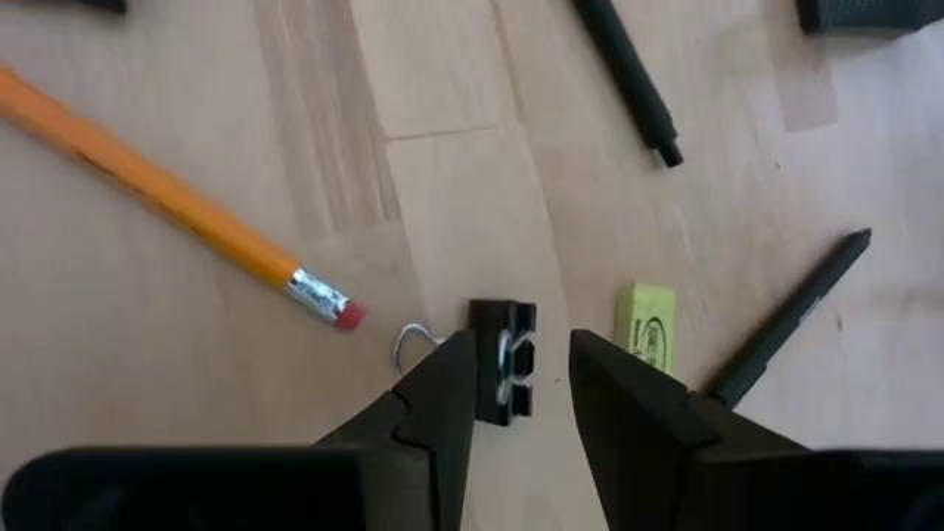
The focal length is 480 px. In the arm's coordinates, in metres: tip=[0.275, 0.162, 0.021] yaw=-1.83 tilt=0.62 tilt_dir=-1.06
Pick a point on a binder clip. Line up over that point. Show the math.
Binder clip: pixel (503, 354)
Going straight down, the gripper lands at: (457, 337)
Error right in the picture ≈ 0.008 m
Error up in the picture ≈ -0.004 m
Picture right, in the arm's axes = (cos(yaw), sin(yaw)) = (cos(-1.83), sin(-1.83)) = (-0.256, -0.967)
Picture up, in the arm's axes = (-sin(yaw), cos(yaw)) = (0.967, -0.256)
Move = error right · picture right + error up · picture up = 0.008 · (-0.256, -0.967) + (-0.004) · (0.967, -0.256) = (-0.006, -0.007) m
Goal = tip + move = (0.275, 0.162) + (-0.006, -0.007) = (0.269, 0.155) m
Distance to move = √((-0.006)² + (-0.007)²) = 0.009 m
Lined up to begin with (within 0.02 m)? 0.009 < 0.02, so yes
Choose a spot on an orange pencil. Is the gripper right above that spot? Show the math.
Orange pencil: pixel (179, 207)
Going straight down, the gripper lands at: (457, 337)
Error right in the picture ≈ -0.070 m
Error up in the picture ≈ 0.031 m
Picture right, in the arm's axes = (cos(yaw), sin(yaw)) = (cos(-1.83), sin(-1.83)) = (-0.256, -0.967)
Picture up, in the arm's axes = (-sin(yaw), cos(yaw)) = (0.967, -0.256)
Move = error right · picture right + error up · picture up = -0.070 · (-0.256, -0.967) + 0.031 · (0.967, -0.256) = (0.048, 0.060) m
Goal = tip + move = (0.275, 0.162) + (0.048, 0.060) = (0.323, 0.222) m
Distance to move = √(0.048² + 0.060²) = 0.077 m
Lined up (within 0.02 m)? 0.077 ≥ 0.02, so no
